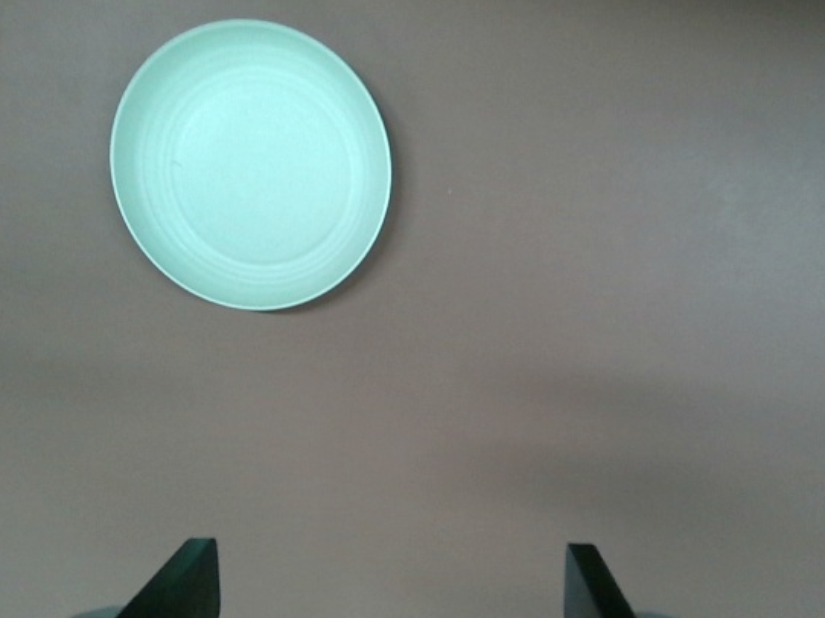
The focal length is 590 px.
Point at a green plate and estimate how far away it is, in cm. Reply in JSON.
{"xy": [251, 159], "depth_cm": 49.6}
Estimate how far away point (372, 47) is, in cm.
48.4
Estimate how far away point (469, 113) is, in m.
0.494
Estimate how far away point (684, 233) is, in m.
0.516
